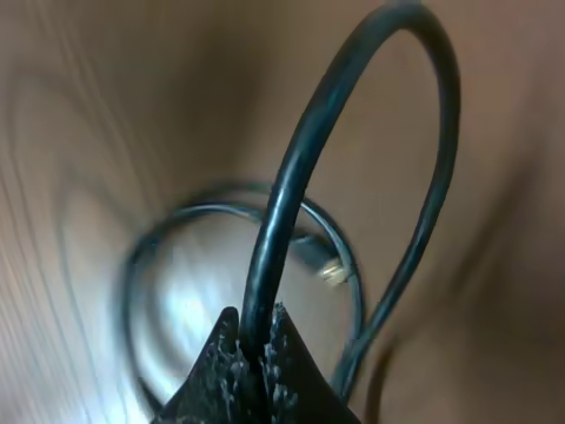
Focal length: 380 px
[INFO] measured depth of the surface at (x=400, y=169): 8.7in
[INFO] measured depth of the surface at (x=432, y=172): 8.6in
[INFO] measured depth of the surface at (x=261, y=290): 3.2in
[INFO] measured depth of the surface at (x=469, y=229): 8.2in
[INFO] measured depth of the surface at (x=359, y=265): 8.4in
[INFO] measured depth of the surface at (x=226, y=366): 2.7in
